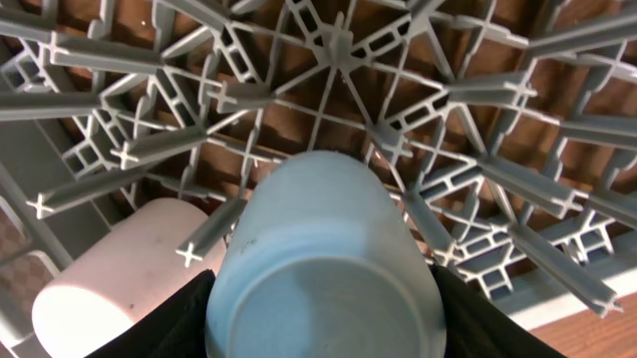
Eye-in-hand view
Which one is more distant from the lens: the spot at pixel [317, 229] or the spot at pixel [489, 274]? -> the spot at pixel [489, 274]
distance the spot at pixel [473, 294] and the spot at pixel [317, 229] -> approx. 3.8cm
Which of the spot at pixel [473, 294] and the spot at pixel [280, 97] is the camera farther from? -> the spot at pixel [280, 97]
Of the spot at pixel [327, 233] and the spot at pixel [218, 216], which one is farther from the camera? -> the spot at pixel [218, 216]
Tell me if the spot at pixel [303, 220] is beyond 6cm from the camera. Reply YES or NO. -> YES
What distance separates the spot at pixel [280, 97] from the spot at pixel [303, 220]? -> approx. 15.0cm
